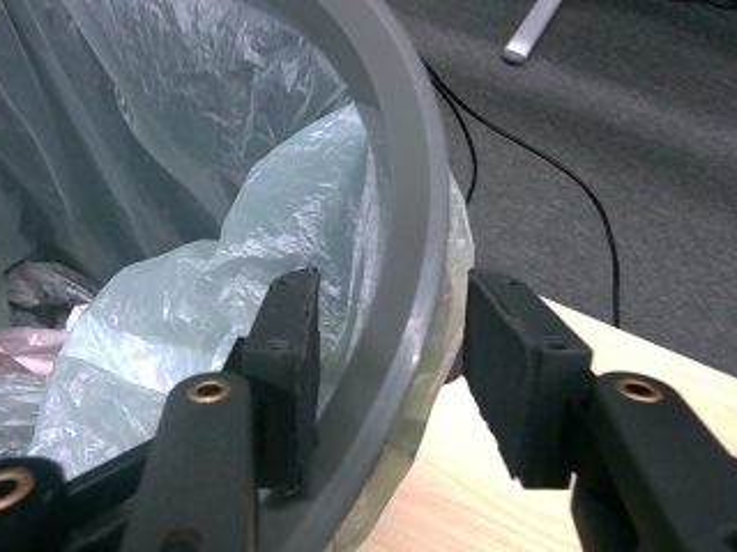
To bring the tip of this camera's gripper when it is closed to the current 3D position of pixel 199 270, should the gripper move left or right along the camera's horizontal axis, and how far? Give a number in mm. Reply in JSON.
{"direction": "left", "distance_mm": 44}

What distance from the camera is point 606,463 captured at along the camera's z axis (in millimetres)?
66

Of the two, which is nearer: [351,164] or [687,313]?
[351,164]

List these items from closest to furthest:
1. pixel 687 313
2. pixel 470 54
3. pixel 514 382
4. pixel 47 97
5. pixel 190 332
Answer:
pixel 514 382, pixel 190 332, pixel 47 97, pixel 687 313, pixel 470 54

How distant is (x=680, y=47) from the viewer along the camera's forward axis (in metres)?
1.574

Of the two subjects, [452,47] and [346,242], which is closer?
[346,242]

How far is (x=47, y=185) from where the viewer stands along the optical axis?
23.2 cm

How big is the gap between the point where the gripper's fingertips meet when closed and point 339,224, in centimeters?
2.8

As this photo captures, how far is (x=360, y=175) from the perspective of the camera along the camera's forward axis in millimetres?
130

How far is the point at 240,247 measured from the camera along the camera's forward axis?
122mm

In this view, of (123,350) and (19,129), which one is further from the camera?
(19,129)

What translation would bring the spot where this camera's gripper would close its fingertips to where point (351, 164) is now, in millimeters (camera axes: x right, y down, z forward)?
(-9, -38, 19)

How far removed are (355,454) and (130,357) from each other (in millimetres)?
66

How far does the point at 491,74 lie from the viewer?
146.4 centimetres

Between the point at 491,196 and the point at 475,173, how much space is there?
0.079 m

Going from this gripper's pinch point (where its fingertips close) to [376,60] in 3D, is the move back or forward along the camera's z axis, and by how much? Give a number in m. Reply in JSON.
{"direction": "forward", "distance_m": 0.025}

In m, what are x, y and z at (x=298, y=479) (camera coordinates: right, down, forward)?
(-0.010, 0.029, 0.071)

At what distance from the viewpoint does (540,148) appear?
1.339m

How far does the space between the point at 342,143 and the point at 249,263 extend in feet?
0.139

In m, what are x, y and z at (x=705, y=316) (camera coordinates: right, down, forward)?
(0.747, 0.089, 1.132)

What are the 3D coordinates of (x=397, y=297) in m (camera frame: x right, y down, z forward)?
(0.006, 0.005, 0.104)

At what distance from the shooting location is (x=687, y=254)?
120.8 cm

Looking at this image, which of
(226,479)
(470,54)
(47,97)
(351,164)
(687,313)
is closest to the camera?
(226,479)

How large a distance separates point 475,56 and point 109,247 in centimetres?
147.3

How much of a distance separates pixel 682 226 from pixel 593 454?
1.390 m

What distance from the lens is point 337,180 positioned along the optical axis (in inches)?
5.12

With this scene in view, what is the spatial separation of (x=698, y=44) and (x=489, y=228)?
102.5cm
